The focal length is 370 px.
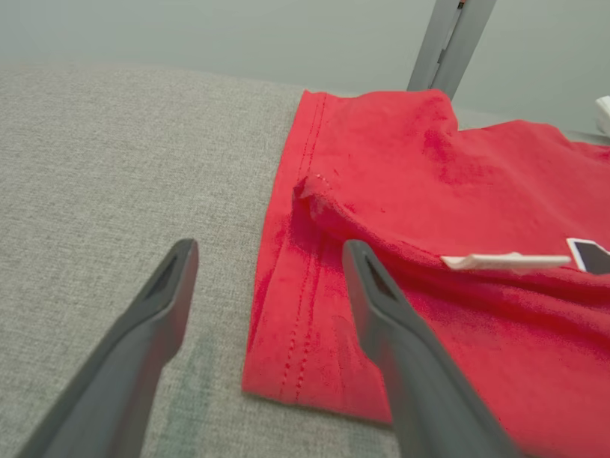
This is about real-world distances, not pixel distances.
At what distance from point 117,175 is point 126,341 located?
0.457 ft

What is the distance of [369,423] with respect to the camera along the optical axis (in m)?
0.118

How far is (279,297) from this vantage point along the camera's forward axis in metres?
0.134

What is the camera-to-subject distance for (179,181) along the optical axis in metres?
0.184

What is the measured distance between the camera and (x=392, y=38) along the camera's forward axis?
53.6 cm

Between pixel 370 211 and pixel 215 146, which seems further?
pixel 215 146

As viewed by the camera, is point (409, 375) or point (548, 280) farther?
point (548, 280)

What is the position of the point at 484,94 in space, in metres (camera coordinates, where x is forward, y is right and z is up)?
(0.593, 0.278, 0.209)

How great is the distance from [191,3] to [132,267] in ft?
1.654

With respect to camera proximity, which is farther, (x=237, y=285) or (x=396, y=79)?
(x=396, y=79)

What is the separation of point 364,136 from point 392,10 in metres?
0.383

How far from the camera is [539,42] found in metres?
0.534

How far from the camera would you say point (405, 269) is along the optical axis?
15.0 centimetres

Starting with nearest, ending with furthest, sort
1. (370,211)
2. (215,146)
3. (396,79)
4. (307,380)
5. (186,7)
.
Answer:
(307,380)
(370,211)
(215,146)
(186,7)
(396,79)

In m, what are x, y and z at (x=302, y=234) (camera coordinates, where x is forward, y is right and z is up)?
(0.158, -0.001, -0.002)

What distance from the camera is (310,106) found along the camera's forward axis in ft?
0.809

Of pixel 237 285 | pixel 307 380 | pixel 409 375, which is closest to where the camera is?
pixel 409 375

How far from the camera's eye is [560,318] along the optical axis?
0.144 meters

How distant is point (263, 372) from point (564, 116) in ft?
2.258

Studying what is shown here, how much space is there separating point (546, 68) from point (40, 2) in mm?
764

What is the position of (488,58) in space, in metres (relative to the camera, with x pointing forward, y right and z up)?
(0.554, 0.266, 0.249)

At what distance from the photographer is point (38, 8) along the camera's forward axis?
502 mm

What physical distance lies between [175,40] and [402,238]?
0.538m
